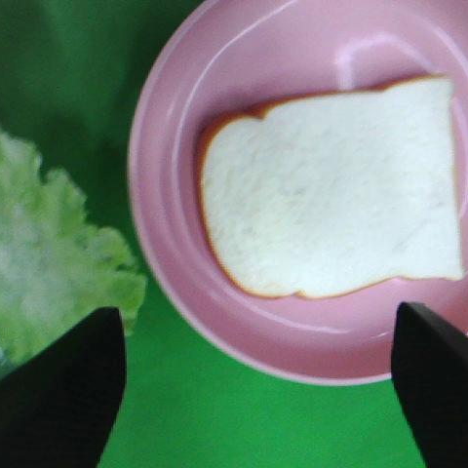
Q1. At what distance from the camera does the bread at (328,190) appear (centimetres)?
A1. 22.6 centimetres

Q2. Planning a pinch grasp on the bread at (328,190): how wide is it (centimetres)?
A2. 12.4 centimetres

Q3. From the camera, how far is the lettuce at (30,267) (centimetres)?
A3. 18.0 centimetres

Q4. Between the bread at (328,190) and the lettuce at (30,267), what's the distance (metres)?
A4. 0.130 metres

